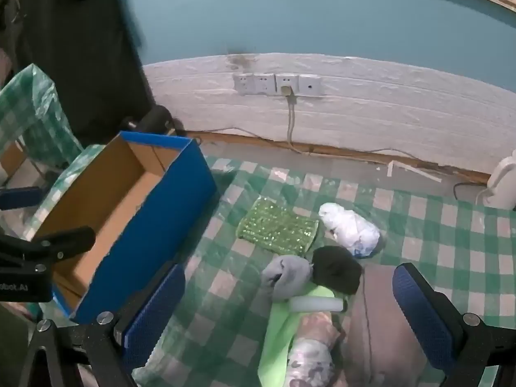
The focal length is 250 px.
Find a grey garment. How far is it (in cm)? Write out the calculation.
Pixel: (286, 275)
Endpoints: (261, 283), (312, 269)
Size in the image = sqrt((312 - 261)^2 + (283 - 269)^2) = 53 px
True size ≈ 6.4 cm
Distance = focal length * true size / size in the image = 250 * 6.4 / 53 = 30.2 cm
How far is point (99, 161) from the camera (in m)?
0.39
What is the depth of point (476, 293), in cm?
27.4
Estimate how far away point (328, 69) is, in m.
0.76
